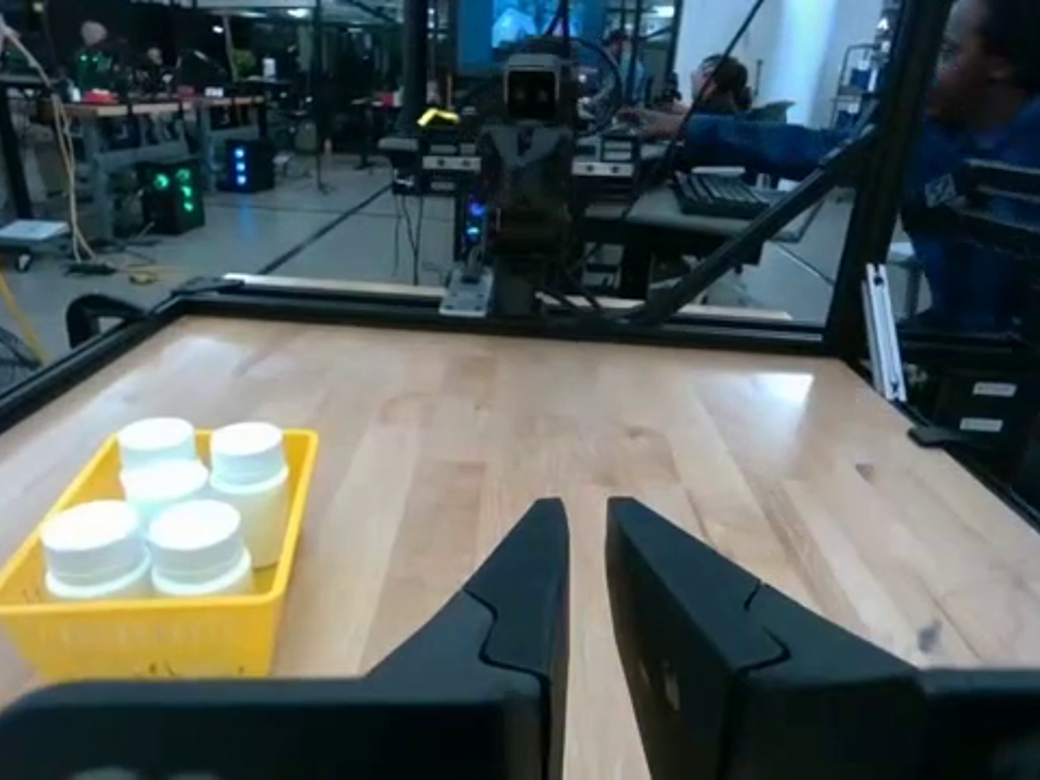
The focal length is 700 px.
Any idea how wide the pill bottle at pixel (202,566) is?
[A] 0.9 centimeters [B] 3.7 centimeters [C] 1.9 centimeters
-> [B] 3.7 centimeters
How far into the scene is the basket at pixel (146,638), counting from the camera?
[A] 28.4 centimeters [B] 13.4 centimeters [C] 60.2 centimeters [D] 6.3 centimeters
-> [A] 28.4 centimeters
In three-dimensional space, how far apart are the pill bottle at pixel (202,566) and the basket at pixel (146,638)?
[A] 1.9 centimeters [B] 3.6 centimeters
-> [B] 3.6 centimeters
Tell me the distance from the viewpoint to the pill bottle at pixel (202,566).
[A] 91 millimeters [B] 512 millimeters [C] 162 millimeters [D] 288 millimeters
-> [D] 288 millimeters
